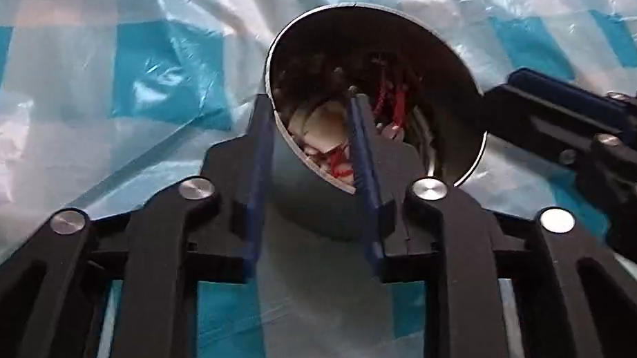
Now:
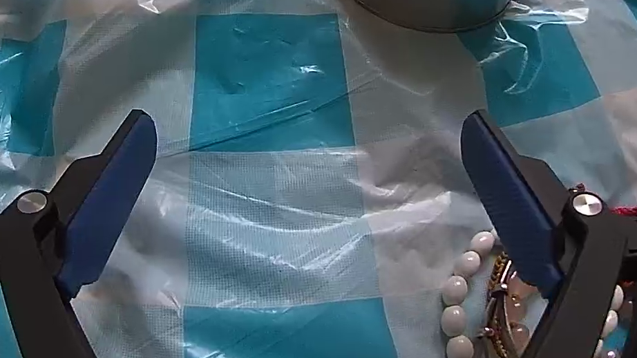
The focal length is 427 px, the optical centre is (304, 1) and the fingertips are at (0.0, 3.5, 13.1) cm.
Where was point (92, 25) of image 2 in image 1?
[4, 251]
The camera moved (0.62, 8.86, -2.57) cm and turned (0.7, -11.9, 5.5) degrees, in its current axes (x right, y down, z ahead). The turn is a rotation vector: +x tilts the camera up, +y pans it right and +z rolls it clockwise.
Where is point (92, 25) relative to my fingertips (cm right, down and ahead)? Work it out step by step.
In image 1: (4, 251)
Lens distortion: too large to triangulate
Depth by eye ≈ 14.7 cm
Right of the camera ≈ -8.0 cm
Down from the camera ≈ 0.9 cm
From the fingertips = (right, down, depth) - fingertips = (-8.0, 0.9, 14.7) - (0.0, 3.5, 13.1) = (-8.0, -2.6, 1.6) cm
Between the fingers? no
